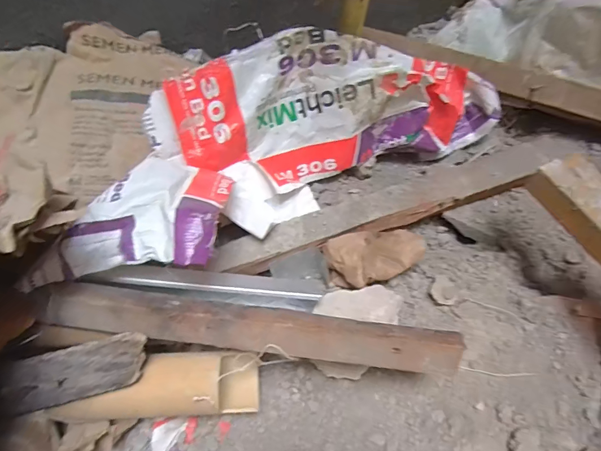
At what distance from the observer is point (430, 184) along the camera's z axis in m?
0.600

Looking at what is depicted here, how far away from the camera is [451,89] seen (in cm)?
66.8

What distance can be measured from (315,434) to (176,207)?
0.316 metres

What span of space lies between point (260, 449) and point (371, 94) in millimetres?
514

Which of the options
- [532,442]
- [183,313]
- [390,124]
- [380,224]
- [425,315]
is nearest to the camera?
[183,313]

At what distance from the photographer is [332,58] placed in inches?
22.79

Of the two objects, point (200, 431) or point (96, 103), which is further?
point (96, 103)

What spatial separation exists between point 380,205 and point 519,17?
418 millimetres

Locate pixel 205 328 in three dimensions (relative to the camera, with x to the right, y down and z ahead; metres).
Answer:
(-0.100, 0.107, 0.383)

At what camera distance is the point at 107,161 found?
51.5cm

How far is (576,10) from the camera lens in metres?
0.616

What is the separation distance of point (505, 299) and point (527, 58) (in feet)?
1.483

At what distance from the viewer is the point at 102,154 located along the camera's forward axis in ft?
1.678

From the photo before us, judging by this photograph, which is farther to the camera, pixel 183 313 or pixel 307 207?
pixel 307 207

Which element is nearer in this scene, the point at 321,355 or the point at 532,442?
the point at 321,355

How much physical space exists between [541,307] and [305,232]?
313mm

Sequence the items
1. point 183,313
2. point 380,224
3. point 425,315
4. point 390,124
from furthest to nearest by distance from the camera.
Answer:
point 390,124
point 380,224
point 425,315
point 183,313

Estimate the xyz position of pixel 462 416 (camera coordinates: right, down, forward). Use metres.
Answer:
(0.181, 0.215, 0.440)

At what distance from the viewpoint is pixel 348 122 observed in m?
0.604

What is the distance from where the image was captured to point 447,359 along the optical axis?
14.29 inches

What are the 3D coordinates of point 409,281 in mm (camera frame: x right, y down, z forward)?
(151, 79, 538)

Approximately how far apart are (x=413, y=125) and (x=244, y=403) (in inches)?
19.50

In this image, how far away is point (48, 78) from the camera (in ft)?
1.728
